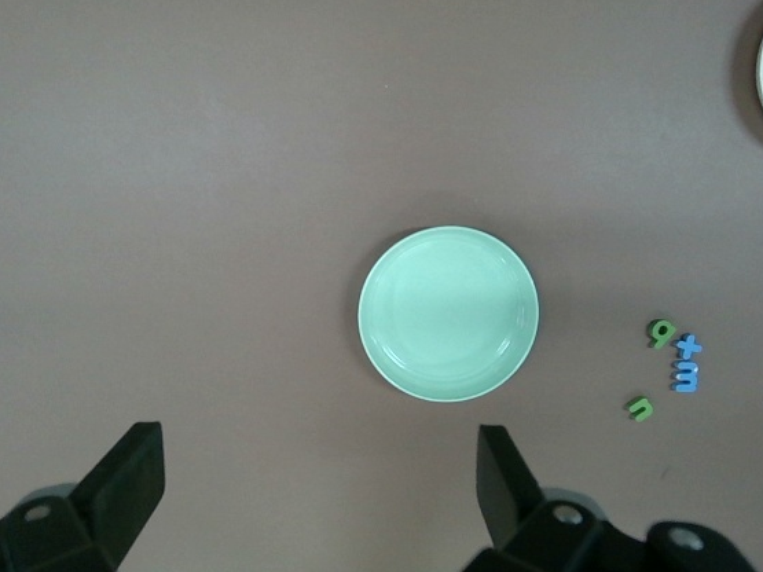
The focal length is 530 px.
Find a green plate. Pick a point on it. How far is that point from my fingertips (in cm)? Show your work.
Where the fingertips would meet: at (320, 454), depth: about 16.4 cm
Green plate: at (448, 305), depth: about 61.1 cm
Ahead = object depth - fingertip depth = 61.1 - 16.4 = 44.7 cm
Right of the fingertips: about 11.9 cm
Down from the fingertips: about -0.2 cm
Total distance = sqrt(ahead^2 + right^2 + down^2) = sqrt(44.7^2 + 11.9^2 + (-0.2)^2) = 46.3 cm
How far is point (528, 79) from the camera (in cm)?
58.2
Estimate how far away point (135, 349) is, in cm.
62.2
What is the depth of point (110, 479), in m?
0.118
